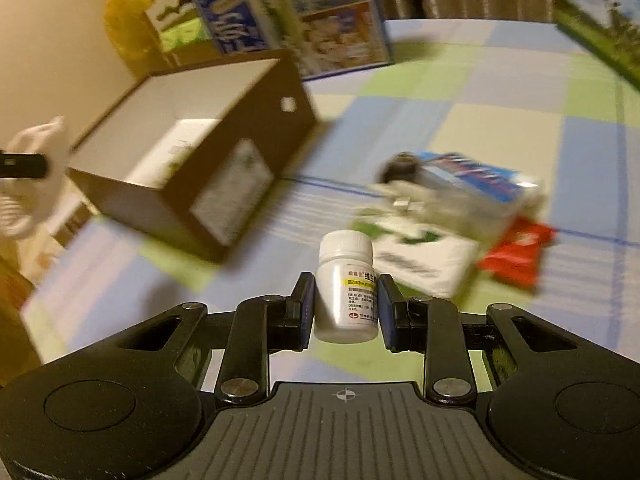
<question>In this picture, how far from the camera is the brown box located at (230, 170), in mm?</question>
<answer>363</answer>
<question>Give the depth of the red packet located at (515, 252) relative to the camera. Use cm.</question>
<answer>26.1</answer>
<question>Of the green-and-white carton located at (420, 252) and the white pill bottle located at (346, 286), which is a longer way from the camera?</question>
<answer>green-and-white carton</answer>
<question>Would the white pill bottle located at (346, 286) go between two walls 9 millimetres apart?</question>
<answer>No</answer>
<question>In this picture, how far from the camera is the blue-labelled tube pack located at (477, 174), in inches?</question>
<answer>11.1</answer>
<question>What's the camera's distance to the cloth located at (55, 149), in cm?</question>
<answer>22.9</answer>
